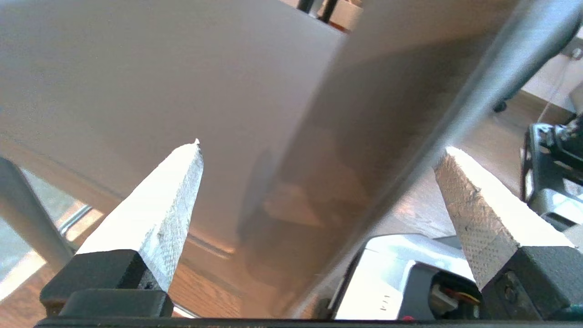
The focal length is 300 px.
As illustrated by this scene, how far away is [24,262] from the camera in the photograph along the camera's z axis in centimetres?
65.2

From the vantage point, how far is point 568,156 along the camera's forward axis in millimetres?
632

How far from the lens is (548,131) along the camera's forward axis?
0.660 metres

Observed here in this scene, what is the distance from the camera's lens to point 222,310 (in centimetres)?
69.2

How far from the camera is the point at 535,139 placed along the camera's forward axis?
65.7 cm

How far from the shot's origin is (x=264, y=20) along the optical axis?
42.6 cm

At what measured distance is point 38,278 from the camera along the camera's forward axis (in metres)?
0.636
